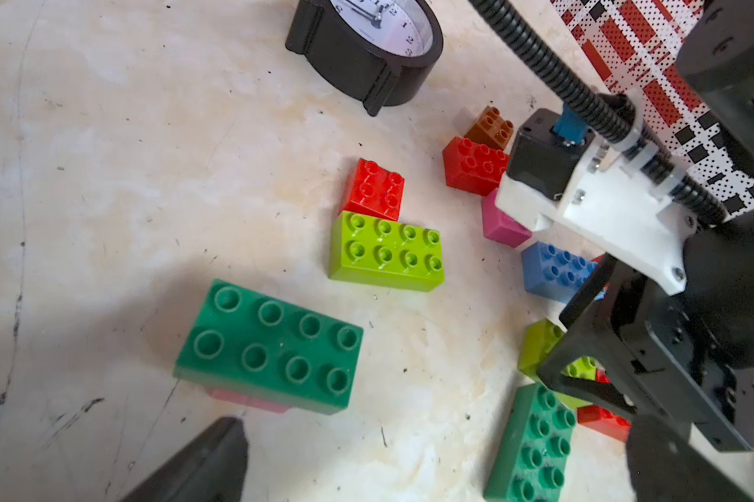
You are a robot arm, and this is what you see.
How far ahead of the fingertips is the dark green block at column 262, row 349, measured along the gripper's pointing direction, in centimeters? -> Close to 4.9 cm.
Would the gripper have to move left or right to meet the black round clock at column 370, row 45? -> It's left for the black round clock at column 370, row 45.
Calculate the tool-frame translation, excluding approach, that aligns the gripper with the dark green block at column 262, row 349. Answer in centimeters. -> To line the gripper up with the dark green block at column 262, row 349 in its own frame, it should move 6.3 cm left and 2.3 cm down.
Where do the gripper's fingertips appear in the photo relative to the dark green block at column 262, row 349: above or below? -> In the photo, the gripper's fingertips are below the dark green block at column 262, row 349.
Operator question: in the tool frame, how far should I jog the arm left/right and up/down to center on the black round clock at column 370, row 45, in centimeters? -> Move the gripper 4.2 cm left and 5.8 cm up.
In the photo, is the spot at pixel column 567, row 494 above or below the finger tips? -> In the photo, the spot at pixel column 567, row 494 is below the finger tips.
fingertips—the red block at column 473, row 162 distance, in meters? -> About 0.220 m from the red block at column 473, row 162.
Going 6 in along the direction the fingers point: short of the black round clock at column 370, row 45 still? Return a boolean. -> True
